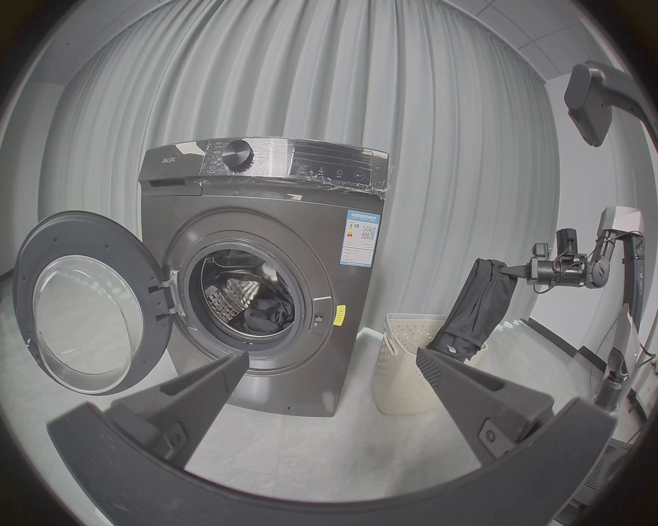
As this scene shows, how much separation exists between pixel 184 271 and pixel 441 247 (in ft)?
3.789

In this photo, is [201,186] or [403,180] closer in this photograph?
[201,186]

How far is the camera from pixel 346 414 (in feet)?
1.829

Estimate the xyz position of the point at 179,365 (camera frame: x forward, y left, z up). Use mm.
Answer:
(449, 523, -363)

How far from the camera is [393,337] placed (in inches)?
22.06

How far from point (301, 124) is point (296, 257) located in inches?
29.21

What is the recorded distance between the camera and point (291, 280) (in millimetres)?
373

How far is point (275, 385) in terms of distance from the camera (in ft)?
1.523

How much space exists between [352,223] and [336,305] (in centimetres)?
18.1

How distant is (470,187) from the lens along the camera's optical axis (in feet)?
2.693

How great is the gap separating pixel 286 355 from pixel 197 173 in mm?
480

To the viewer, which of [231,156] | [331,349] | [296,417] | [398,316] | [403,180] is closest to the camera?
[231,156]

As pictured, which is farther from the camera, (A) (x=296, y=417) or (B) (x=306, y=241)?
(A) (x=296, y=417)

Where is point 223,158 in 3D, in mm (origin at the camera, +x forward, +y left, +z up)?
(279, 202, 198)

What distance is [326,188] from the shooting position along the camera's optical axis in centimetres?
31.5

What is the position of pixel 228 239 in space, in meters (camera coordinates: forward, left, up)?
(0.348, 0.217, 0.049)

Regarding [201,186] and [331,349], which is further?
[331,349]

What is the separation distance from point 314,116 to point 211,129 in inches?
21.25

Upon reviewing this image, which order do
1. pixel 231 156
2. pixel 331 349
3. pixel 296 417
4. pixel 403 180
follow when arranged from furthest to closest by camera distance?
pixel 403 180 → pixel 296 417 → pixel 331 349 → pixel 231 156

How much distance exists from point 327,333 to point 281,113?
1009 mm

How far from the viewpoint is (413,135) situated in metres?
0.761

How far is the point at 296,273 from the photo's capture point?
378 mm

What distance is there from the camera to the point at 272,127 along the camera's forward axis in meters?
0.719
